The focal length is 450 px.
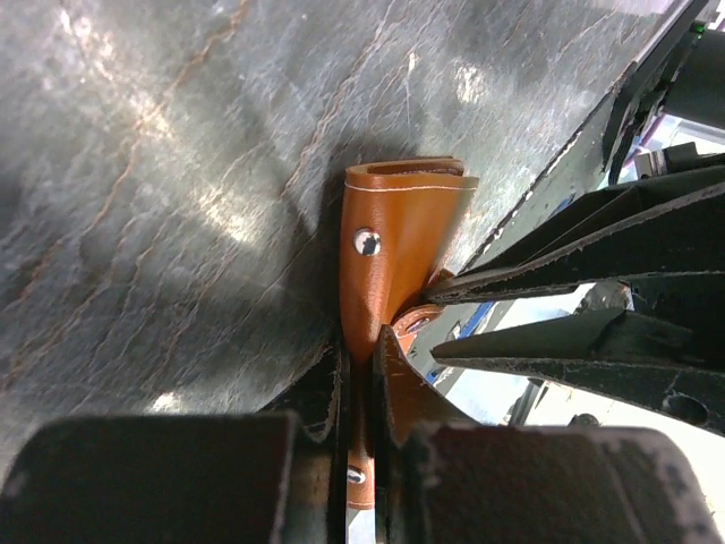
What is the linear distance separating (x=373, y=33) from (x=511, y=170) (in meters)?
0.13

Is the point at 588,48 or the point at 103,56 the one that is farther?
the point at 588,48

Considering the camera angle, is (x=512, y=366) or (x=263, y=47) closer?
(x=263, y=47)

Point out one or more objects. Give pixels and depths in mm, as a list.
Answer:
- card holder (399, 232): 115 mm

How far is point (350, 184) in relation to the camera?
103 millimetres

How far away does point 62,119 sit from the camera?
6.0 cm

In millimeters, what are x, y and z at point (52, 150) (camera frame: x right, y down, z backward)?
(-44, -17, -61)

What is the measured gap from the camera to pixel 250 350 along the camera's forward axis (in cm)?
11.9

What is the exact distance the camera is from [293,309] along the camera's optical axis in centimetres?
12.6

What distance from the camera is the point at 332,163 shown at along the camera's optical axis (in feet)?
0.36

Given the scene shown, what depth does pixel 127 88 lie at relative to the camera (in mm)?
65

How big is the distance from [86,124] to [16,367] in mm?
42

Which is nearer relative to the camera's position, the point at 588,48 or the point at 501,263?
the point at 501,263

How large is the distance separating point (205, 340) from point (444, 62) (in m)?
0.10

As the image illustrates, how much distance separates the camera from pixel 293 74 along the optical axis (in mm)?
87

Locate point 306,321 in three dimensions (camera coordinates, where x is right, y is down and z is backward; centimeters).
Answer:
(-1.9, 1.4, -13.3)

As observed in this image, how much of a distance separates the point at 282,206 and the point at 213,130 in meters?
0.03

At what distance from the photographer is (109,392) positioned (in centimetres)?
8.9
